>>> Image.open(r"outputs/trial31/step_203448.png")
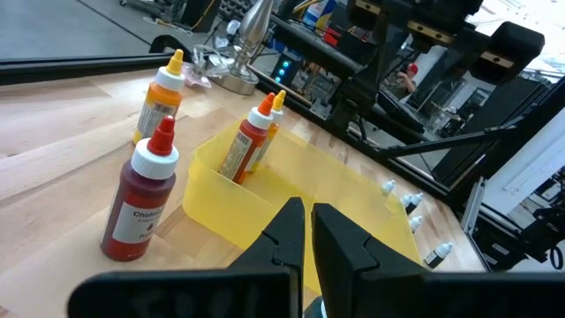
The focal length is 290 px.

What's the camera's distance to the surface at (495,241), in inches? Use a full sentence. Seen from the camera, the surface at (495,241) lies at a depth of 33 inches.
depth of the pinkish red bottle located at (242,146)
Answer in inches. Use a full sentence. From the look of it, the pinkish red bottle located at (242,146) is 14 inches from the camera.
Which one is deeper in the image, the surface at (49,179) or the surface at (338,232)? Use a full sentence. Comparing the surface at (49,179) and the surface at (338,232), the more distant object is the surface at (49,179).
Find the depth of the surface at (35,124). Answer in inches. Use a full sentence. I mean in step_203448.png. In camera coordinates, the surface at (35,124) has a depth of 12 inches.
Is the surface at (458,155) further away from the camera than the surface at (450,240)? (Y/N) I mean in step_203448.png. Y.
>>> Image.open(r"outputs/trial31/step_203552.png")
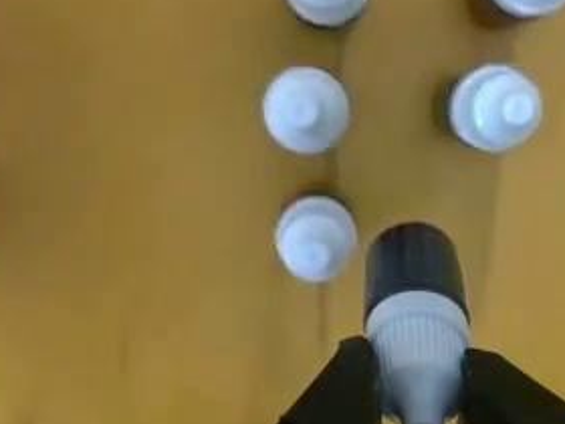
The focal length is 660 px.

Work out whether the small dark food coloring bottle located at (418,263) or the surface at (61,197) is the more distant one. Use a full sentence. Measured from the camera, the farther of the small dark food coloring bottle located at (418,263) and the surface at (61,197) is the surface at (61,197).
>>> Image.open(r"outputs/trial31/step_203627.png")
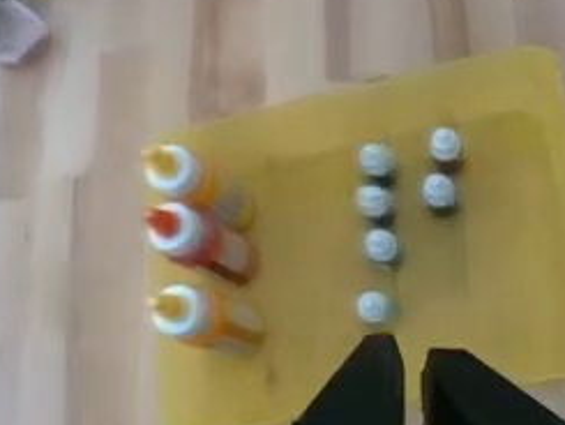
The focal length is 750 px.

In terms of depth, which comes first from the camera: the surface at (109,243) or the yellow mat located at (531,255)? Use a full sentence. Between the surface at (109,243) and the yellow mat located at (531,255), the one more in the foreground is the yellow mat located at (531,255).
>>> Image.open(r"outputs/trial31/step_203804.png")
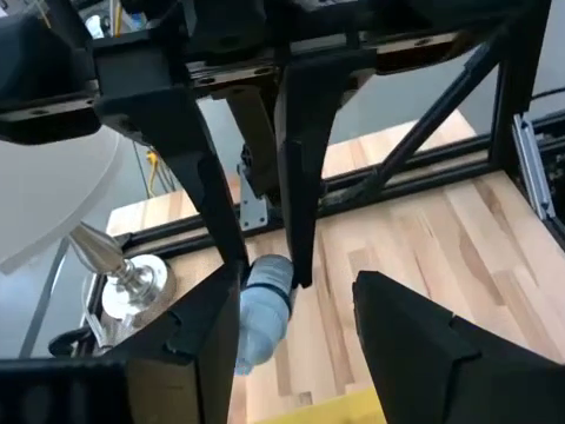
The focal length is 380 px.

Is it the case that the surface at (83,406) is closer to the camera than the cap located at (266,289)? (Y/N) Y.
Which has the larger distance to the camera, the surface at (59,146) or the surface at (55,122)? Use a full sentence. Comparing the surface at (55,122) and the surface at (59,146), the more distant object is the surface at (59,146).
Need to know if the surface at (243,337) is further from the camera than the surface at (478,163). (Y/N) N.
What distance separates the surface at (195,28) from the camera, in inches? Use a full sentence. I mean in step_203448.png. From the look of it, the surface at (195,28) is 149 inches from the camera.
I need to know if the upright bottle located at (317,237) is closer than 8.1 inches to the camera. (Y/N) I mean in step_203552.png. Y.
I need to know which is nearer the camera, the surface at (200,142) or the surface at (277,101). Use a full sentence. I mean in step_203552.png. Between the surface at (277,101) and the surface at (200,142), the nearer to the camera turns out to be the surface at (277,101).
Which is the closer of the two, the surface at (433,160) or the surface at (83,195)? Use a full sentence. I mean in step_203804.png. Of the surface at (433,160) and the surface at (83,195), the camera is closer to the surface at (83,195).
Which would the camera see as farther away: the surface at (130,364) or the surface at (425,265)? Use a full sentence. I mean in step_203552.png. Between the surface at (425,265) and the surface at (130,364), the one that lies farther from the camera is the surface at (130,364).
